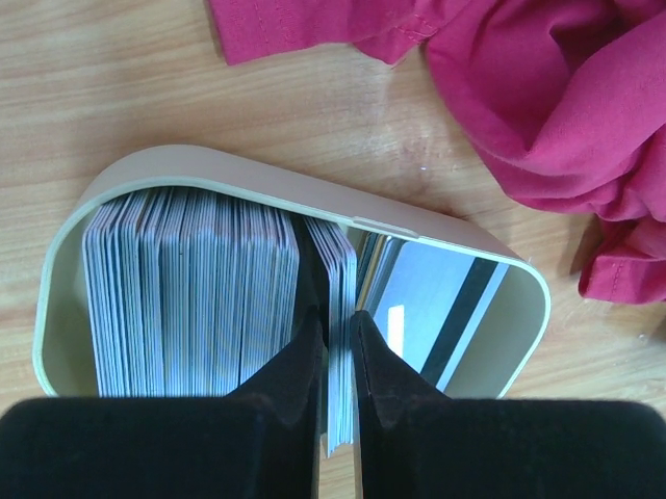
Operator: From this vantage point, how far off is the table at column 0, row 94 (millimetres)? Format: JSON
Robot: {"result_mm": 141}
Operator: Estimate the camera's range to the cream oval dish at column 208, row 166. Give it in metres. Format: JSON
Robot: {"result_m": 0.139}
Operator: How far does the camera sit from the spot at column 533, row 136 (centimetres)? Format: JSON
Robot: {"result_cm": 13.3}
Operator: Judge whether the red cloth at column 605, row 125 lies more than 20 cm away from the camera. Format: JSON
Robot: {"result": false}
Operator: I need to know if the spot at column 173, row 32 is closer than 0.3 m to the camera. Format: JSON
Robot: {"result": true}
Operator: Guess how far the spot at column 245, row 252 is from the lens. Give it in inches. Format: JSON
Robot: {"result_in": 5.0}
